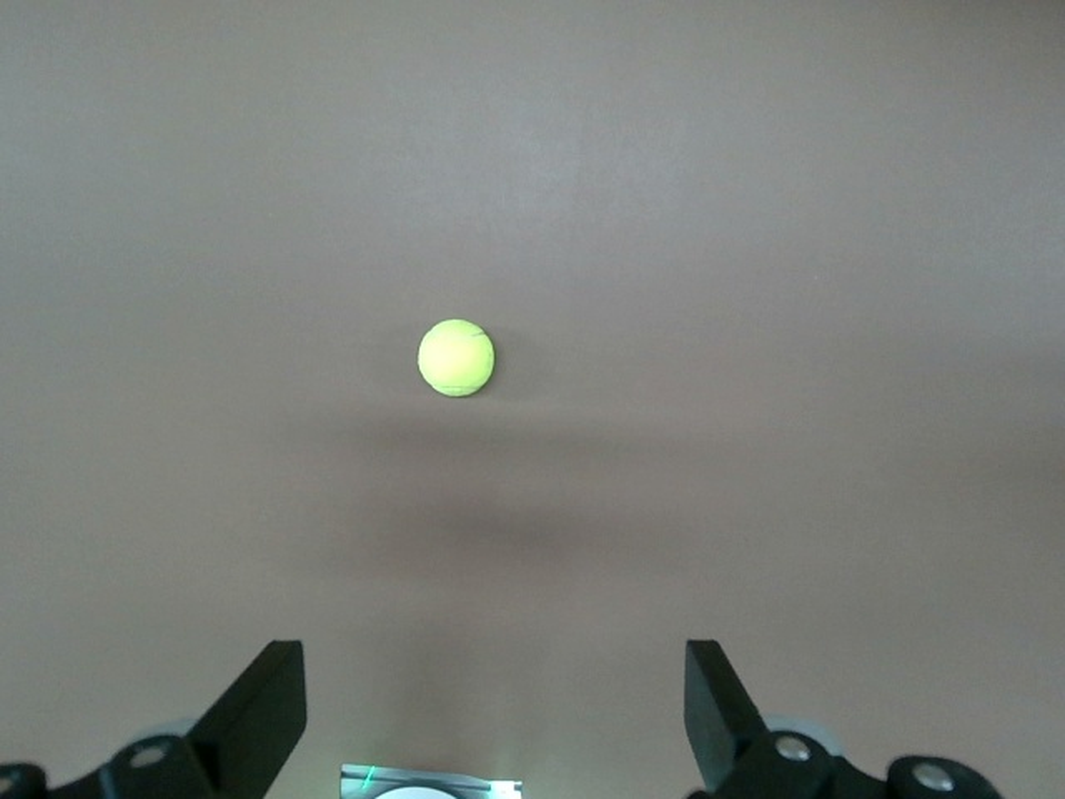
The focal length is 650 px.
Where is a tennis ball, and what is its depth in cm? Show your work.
Position in the image: (456, 357)
Endpoints: (418, 357), (493, 357)
Size in the image = 493 − 418 = 75 px
True size ≈ 6.4 cm
Distance from the camera = focal length × true size ÷ size in the image = 650 × 6.4 ÷ 75 = 55.5 cm
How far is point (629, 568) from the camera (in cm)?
63.6
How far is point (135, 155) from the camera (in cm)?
56.2
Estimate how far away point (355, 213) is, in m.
0.571
